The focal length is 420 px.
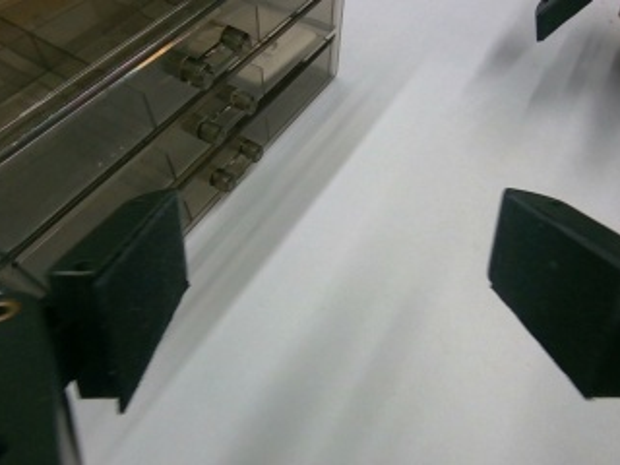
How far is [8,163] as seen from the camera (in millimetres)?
127

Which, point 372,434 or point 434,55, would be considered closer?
point 372,434

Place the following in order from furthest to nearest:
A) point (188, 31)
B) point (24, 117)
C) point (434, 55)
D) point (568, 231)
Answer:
1. point (434, 55)
2. point (188, 31)
3. point (24, 117)
4. point (568, 231)

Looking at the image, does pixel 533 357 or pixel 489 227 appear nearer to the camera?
pixel 533 357

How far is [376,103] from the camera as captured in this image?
292 mm

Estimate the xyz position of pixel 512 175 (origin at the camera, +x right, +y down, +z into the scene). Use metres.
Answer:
(0.125, -0.035, 0.260)

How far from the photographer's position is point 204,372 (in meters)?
0.191

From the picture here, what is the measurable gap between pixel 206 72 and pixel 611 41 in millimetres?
345

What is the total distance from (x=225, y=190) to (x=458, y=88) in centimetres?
18.7

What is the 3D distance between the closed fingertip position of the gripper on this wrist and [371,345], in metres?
0.105

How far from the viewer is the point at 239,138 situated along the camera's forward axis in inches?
9.09

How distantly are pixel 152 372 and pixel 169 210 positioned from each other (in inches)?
4.93

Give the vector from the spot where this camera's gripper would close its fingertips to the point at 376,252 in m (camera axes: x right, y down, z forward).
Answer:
(0.027, 0.009, 0.116)

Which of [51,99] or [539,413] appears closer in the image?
[51,99]

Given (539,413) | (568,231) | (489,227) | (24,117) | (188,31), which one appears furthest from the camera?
(489,227)

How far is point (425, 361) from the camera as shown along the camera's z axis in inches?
7.75

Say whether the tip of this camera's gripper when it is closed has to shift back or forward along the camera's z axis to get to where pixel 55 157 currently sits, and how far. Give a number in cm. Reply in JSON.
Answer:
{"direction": "forward", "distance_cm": 2.8}

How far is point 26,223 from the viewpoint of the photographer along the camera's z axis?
0.142 meters

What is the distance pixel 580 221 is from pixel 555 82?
11.00 inches

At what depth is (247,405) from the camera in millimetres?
184

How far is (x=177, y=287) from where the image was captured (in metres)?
0.099

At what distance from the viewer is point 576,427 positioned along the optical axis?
0.599ft

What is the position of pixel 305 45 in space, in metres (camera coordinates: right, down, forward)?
(-0.003, -0.109, 0.244)

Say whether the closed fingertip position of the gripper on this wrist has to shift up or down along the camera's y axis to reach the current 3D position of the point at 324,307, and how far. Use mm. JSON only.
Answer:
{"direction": "down", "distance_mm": 35}

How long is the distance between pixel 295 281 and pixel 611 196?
19.8 centimetres

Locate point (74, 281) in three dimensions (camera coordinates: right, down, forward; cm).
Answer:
(-3.7, 0.8, 6.6)

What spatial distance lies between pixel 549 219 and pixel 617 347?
27 millimetres
